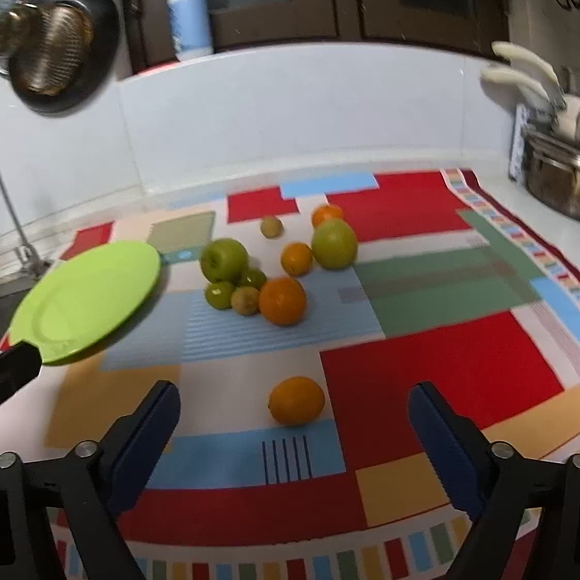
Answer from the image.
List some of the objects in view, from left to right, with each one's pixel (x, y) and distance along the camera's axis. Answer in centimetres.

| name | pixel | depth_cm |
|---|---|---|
| green plate | [81, 301] | 32.8 |
| green apple | [218, 295] | 28.8 |
| green apple | [225, 259] | 30.1 |
| brown round fruit | [244, 301] | 27.7 |
| green apple | [254, 278] | 29.9 |
| brown round fruit | [271, 227] | 38.8 |
| orange fruit | [282, 300] | 25.4 |
| orange fruit | [295, 401] | 18.7 |
| orange fruit | [296, 257] | 31.5 |
| orange fruit | [324, 212] | 37.8 |
| green apple | [334, 243] | 31.0 |

